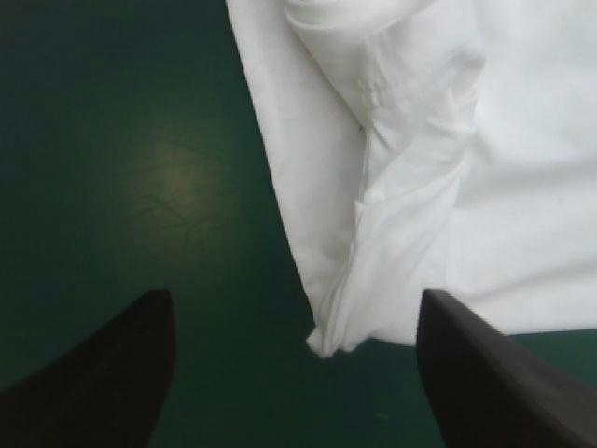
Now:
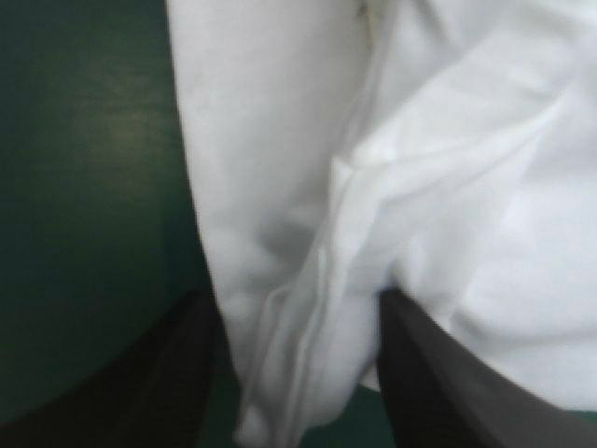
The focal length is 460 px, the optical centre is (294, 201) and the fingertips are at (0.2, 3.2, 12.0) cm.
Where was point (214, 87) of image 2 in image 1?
[291, 174]
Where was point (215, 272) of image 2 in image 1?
[301, 272]
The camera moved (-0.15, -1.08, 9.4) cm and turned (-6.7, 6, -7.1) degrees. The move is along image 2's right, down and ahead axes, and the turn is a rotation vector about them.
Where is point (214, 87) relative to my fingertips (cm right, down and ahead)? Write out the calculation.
Same point in image 1: (291, 174)
Lens distortion: small
Without the rotation = (291, 174) rotated by (6.7, -6, 7.1) degrees = (249, 116)
Parallax in x = 249 - 214 = 35 px
Pixels from centre = 249 - 294 = -45 px
Depth = (focal length · move right - pixels from centre · move ahead) / parallax = (460 · (-0.15) - (-45) · 9.4) / 35 = (-69 - (-423)) / 35 = 354 / 35 = 10.1 cm
Right of the camera = (x - centre x) · depth / focal length = (214 - 294) · 10.1 / 460 = -1.8 cm
Down from the camera = (y - centre y) · depth / focal length = (87 - 201) · 10.1 / 460 = -2.5 cm
From the fingertips = (right, down, depth) - fingertips = (-1.8, -2.5, 10.1) - (0.2, 3.2, 12.0) = (-2.0, -5.7, -1.9) cm
Between the fingers? no
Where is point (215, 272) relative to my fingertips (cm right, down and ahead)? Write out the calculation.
Same point in image 1: (301, 272)
Lens distortion: small
Without the rotation = (301, 272) rotated by (6.7, -6, 7.1) degrees = (248, 215)
Parallax in y = 215 - 272 = -57 px
Pixels from centre = 215 - 201 = 14 px
Depth = (focal length · move down - pixels from centre · move ahead) / parallax = (460 · (-1.08) - 14 · 9.4) / (-57) = (-496.8 - 131.6) / (-57) = -628.4 / (-57) = 11.0 cm
Right of the camera = (x - centre x) · depth / focal length = (215 - 294) · 11.0 / 460 = -1.9 cm
Down from the camera = (y - centre y) · depth / focal length = (272 - 201) · 11.0 / 460 = 1.7 cm
From the fingertips = (right, down, depth) - fingertips = (-1.9, 1.7, 11.0) - (0.2, 3.2, 12.0) = (-2.1, -1.5, -1.0) cm
Between the fingers? maybe
